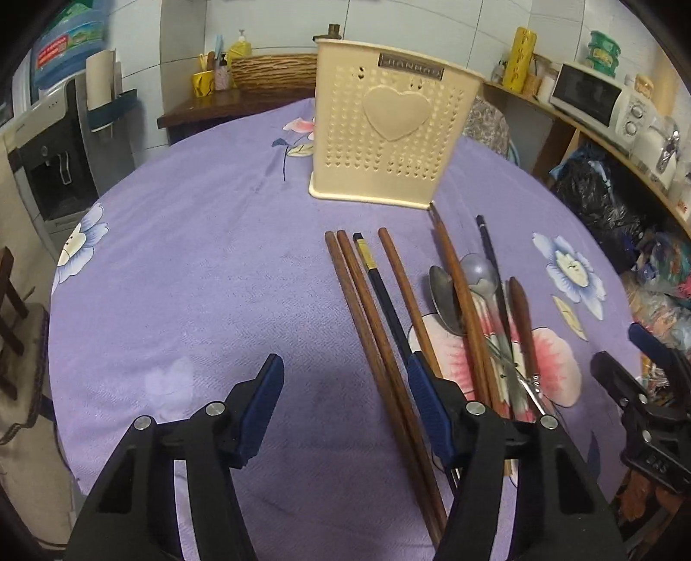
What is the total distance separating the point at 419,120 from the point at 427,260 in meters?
0.122

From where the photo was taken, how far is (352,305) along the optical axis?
172 millimetres

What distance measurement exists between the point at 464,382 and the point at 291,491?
0.389 feet

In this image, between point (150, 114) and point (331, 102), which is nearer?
point (331, 102)

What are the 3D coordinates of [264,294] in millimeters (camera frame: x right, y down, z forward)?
(-54, 3, 171)

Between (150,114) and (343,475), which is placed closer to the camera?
(343,475)

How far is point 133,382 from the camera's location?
0.379 feet

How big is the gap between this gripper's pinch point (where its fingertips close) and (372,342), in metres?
0.031

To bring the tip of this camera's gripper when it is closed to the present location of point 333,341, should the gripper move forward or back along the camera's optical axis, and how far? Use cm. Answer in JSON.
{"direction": "forward", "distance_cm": 2.7}

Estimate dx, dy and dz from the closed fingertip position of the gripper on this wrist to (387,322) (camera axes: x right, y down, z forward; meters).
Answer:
(0.027, -0.013, 0.040)

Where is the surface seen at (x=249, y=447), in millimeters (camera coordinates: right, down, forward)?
(-29, 47, 65)

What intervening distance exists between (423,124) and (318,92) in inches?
3.63

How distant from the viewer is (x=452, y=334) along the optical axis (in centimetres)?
17.0

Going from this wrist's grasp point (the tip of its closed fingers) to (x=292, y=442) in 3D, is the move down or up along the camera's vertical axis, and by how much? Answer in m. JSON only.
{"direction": "down", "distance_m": 0.043}

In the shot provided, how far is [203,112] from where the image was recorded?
553mm

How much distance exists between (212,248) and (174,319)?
68mm

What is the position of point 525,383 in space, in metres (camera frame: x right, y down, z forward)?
(0.127, 0.067, 0.148)

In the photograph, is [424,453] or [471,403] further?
[424,453]

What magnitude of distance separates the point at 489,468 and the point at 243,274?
7.09 inches

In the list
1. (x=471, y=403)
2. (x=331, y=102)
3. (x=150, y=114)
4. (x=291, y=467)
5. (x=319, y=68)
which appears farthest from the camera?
(x=150, y=114)

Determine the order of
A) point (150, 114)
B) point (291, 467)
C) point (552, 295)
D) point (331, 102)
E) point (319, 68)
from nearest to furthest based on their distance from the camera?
point (291, 467) → point (319, 68) → point (331, 102) → point (552, 295) → point (150, 114)

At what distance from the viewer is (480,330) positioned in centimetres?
16.2

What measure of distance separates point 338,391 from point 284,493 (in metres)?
0.064

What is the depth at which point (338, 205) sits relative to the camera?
247 millimetres

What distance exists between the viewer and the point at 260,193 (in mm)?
246

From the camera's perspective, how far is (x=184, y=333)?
0.143 m

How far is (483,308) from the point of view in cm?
18.9
